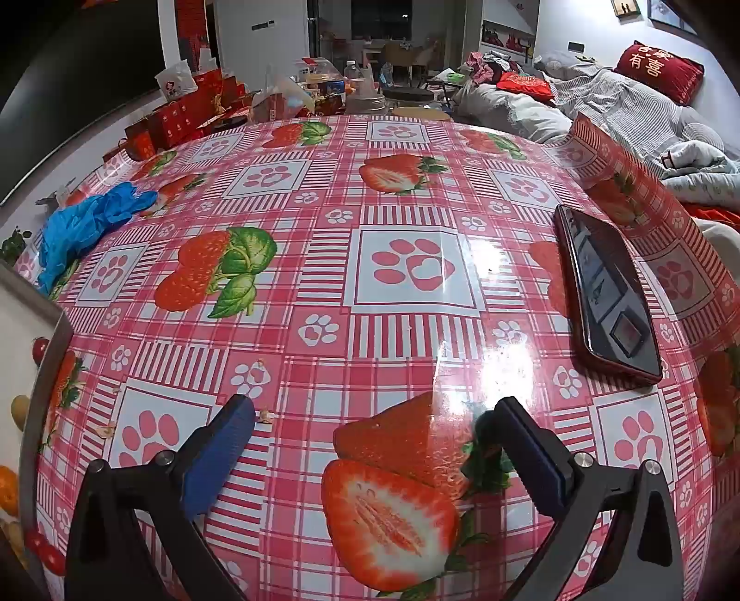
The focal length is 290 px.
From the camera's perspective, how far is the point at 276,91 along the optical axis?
17.74 inches

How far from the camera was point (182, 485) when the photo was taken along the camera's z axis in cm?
5.3

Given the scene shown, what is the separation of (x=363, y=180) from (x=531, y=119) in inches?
55.31

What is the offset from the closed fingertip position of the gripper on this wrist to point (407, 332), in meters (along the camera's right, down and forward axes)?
(0.017, -0.027, 0.006)

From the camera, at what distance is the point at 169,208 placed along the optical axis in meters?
0.221

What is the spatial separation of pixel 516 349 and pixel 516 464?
6.5 centimetres

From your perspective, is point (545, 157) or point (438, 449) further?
point (545, 157)

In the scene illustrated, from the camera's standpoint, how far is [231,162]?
0.273 m

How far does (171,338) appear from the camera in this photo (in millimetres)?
133

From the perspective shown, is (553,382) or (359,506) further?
(553,382)

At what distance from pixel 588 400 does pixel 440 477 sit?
0.293 feet

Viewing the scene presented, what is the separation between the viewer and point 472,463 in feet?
0.325

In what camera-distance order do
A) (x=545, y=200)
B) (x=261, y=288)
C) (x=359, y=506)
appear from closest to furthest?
(x=359, y=506) < (x=261, y=288) < (x=545, y=200)

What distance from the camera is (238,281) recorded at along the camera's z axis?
0.517 feet

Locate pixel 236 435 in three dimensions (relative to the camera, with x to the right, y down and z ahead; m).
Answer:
(-0.051, 0.044, 0.091)

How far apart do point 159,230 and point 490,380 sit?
0.922 ft

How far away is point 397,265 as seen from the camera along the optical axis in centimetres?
16.3

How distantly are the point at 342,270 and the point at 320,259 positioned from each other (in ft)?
0.056

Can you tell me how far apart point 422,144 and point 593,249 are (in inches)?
8.55

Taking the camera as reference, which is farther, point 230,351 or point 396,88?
point 396,88

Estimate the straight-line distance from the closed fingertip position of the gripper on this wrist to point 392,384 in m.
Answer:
0.014

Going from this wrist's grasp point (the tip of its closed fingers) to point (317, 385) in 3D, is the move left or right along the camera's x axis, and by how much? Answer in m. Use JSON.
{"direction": "left", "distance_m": 0.024}

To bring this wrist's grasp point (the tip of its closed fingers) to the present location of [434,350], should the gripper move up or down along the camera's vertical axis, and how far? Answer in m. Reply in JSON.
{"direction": "up", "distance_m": 0.018}

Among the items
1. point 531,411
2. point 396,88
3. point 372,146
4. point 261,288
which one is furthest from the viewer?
point 396,88

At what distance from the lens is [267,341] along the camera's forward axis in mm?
134

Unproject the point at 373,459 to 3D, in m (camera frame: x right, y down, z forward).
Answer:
(0.000, 0.056, 0.102)

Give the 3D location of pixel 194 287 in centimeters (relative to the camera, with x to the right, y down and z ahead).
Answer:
(-11.3, -1.8, 15.5)
